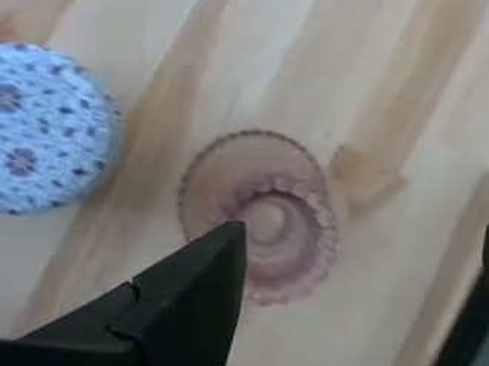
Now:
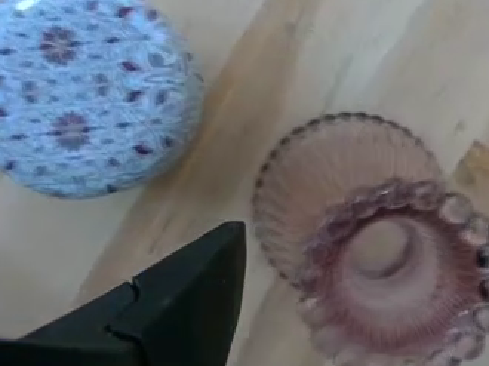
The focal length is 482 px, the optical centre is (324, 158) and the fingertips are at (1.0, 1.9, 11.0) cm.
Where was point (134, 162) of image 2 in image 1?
[73, 182]
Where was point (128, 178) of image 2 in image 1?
[69, 195]
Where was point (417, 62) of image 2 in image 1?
[292, 88]
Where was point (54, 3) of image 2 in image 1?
out of view
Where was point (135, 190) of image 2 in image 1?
[76, 203]
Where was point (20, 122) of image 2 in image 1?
out of view
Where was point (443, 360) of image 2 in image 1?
[298, 285]
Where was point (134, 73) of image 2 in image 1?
[68, 115]
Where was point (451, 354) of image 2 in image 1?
[302, 280]
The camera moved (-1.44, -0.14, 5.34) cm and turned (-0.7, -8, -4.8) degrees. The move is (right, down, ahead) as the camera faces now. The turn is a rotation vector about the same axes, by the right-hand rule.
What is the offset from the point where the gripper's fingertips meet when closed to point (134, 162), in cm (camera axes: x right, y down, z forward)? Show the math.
In image 1: (73, 182)
Lens distortion: small
Corrected for the turn = (73, 182) rotated by (0.7, 8, 4.8) degrees = (152, 158)
Shift in x = 152 − 134 = 18 px
Pixels from centre = 152 − 324 = -172 px
Depth = (focal length × move right − pixels from centre × move ahead) / shift = (482 × (-1.44) − (-172) × 5.34) / 18 = (-694.08 − (-918.48)) / 18 = 224.4 / 18 = 12.5 cm
Right of the camera = (x − centre x) × depth / focal length = (134 − 324) × 12.5 / 482 = -4.9 cm
Down from the camera = (y − centre y) × depth / focal length = (162 − 158) × 12.5 / 482 = 0.1 cm
Offset = (right, down, depth) − fingertips = (-4.9, 0.1, 12.5) − (1.0, 1.9, 11.0) = (-5.9, -1.8, 1.5) cm
Between the fingers? no
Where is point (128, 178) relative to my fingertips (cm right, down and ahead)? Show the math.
In image 1: (69, 195)
Lens distortion: small, but there's too little parallax to triangulate reliably
Depth ≈ 13.5 cm
Right of the camera = (x − centre x) × depth / focal length = (128 − 324) × 13.5 / 482 = -5.5 cm
Down from the camera = (y − centre y) × depth / focal length = (178 − 158) × 13.5 / 482 = 0.6 cm
Offset = (right, down, depth) − fingertips = (-5.5, 0.6, 13.5) − (1.0, 1.9, 11.0) = (-6.5, -1.3, 2.5) cm
Between the fingers? no
